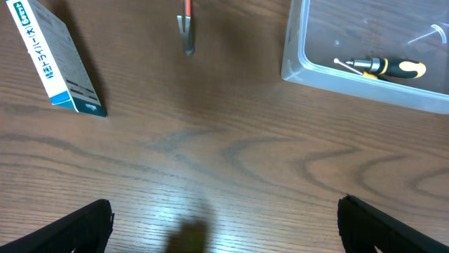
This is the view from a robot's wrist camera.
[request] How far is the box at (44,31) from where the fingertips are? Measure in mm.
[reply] 295 mm
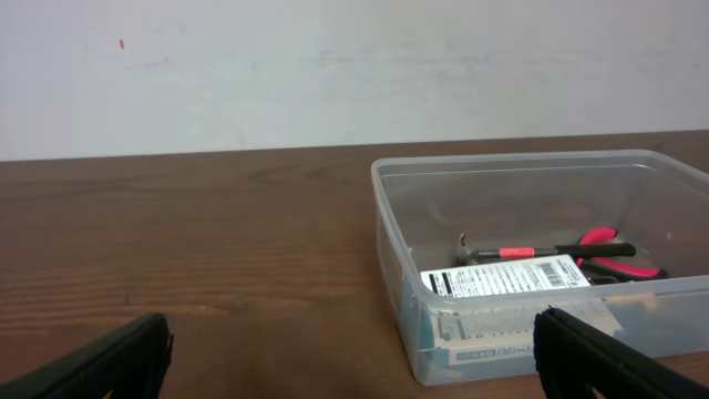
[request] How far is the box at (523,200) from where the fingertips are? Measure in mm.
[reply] 355 mm
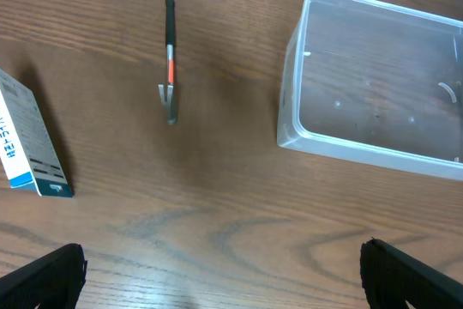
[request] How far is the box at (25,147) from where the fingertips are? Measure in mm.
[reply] 265 mm
